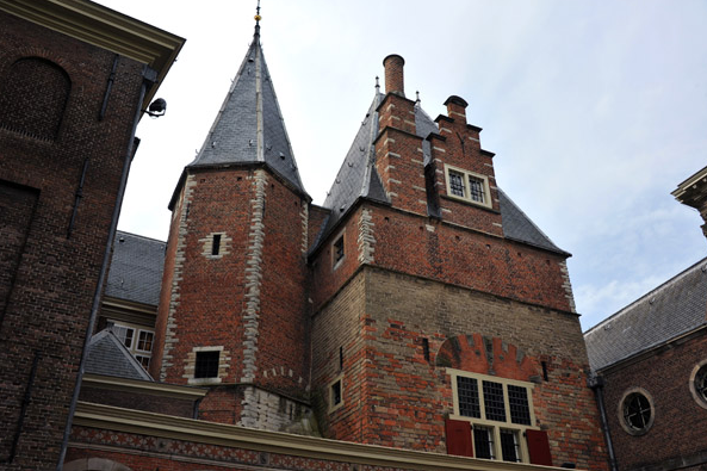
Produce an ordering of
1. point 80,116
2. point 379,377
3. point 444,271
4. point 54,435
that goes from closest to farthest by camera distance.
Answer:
point 54,435 < point 80,116 < point 379,377 < point 444,271

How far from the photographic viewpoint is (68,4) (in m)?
12.6

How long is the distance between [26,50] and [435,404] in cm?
1313

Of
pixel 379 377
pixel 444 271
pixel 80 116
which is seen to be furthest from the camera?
pixel 444 271

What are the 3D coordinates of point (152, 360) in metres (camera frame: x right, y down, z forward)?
(-6.92, 4.30, 20.89)

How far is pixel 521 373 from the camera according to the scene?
18.8 metres

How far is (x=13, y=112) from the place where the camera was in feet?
39.0

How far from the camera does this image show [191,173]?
22.1m

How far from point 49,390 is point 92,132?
5.25 m

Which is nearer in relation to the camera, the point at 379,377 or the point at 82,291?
the point at 82,291

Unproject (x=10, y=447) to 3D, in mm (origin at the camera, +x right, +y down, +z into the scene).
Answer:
(-5123, 3166, 9079)

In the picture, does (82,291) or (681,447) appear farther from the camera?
(681,447)

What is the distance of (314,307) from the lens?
69.1 feet

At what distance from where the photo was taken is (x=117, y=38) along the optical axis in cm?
1329

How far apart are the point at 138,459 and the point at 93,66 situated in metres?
8.14

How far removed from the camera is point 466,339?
18.5m

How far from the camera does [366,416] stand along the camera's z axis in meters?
15.7

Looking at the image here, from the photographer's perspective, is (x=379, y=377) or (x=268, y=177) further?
(x=268, y=177)

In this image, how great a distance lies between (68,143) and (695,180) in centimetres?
1960

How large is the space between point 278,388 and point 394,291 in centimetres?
461

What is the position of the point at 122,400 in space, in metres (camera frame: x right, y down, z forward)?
(-5.57, 3.96, 14.65)

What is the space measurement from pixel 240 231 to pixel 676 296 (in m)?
15.9

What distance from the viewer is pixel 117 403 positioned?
14.5 meters
